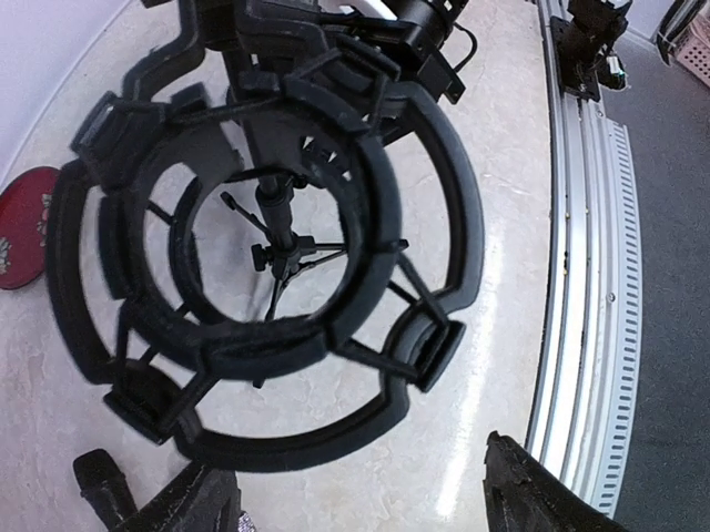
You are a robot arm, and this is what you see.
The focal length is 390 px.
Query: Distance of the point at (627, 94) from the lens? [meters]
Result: About 0.486 meters from the camera.
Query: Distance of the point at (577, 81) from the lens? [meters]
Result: About 0.468 meters from the camera.
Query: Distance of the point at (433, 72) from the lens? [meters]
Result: About 0.192 meters from the camera.
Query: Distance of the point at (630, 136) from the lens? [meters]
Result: About 0.456 meters from the camera.
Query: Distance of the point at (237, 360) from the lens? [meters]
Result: About 0.075 meters from the camera.
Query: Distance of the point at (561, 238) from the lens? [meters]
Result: About 0.398 meters from the camera.
